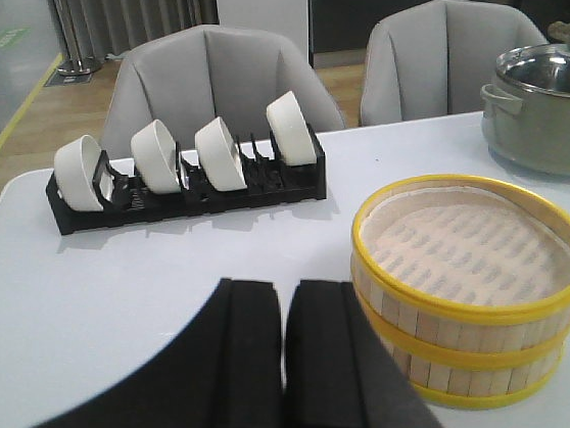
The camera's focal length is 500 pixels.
The spot at (507, 170) from the spot at (407, 384), distance? Answer in centimetres. I get 82.7cm.
please estimate depth for the spot at (407, 384)
Answer in centimetres. 8.0cm.
The spot at (417, 424) further away than the spot at (507, 170)? no
If I'm looking through this camera, how far away is the spot at (99, 387)? Answer in centimetres. The camera is 52.4cm from the spot at (99, 387).
What is the depth value of the spot at (324, 103)? Answer in centimetres. That's 100.5cm.
How far away does the spot at (319, 86) sit from the point where this was shot? Answer in centimetres. Roughly 101.7cm.
Tell me the distance from the viewpoint to the spot at (499, 136). Answer in centimetres. 81.9cm, roughly.
